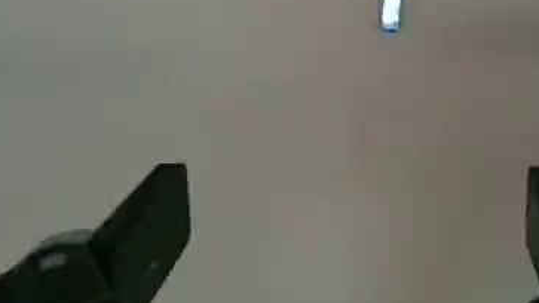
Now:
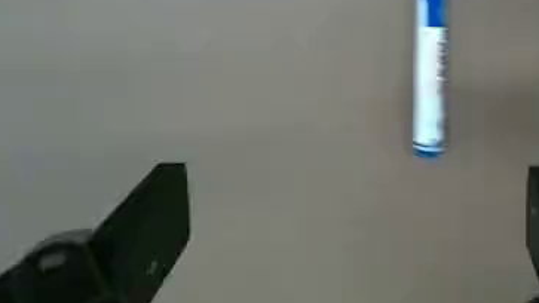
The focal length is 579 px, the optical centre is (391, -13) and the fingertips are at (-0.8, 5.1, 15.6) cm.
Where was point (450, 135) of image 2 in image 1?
[405, 20]
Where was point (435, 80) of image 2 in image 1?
out of view
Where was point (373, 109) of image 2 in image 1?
[354, 1]
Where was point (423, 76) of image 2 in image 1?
out of view
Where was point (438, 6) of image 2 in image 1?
out of view
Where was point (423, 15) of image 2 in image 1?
out of view
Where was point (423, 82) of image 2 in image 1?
out of view
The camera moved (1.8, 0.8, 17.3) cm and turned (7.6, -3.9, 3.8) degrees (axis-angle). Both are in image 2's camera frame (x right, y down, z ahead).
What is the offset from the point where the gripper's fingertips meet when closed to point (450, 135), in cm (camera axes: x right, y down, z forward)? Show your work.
Same point in image 1: (405, 20)
Lens distortion: small
With the camera's turn undone = (405, 20) rotated by (-7.6, 3.9, -3.8) degrees = (450, 96)
Disparity in y = 96 - 135 = -39 px
Pixels from centre = 96 - (-13) = 109 px
Depth = (focal length × move down - pixels from centre × move ahead) / disparity = (579 × 0.8 - 109 × 17.3) / (-39) = (463.2 - 1885.7) / (-39) = -1422.5 / (-39) = 36.5 cm
Right of the camera = (x - centre x) × depth / focal length = (450 - 391) × 36.5 / 579 = 3.7 cm
Down from the camera = (y - centre y) × depth / focal length = (135 - (-13)) × 36.5 / 579 = 9.3 cm
Offset = (right, down, depth) - fingertips = (3.7, 9.3, 36.5) - (-0.8, 5.1, 15.6) = (4.5, 4.2, 20.9) cm
Would the fingertips close on that exact spot? no
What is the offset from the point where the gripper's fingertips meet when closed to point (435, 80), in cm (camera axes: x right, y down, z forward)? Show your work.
Same point in image 1: out of view, so can't triangulate
Depth ≈ 35.0 cm
Right of the camera = (x - centre x) × depth / focal length = (435 - 391) × 35.0 / 579 = 2.7 cm
Down from the camera = (y - centre y) × depth / focal length = (80 - (-13)) × 35.0 / 579 = 5.6 cm
Offset = (right, down, depth) - fingertips = (2.7, 5.6, 35.0) - (-0.8, 5.1, 15.6) = (3.5, 0.5, 19.4) cm
Would the fingertips close on that exact spot? no
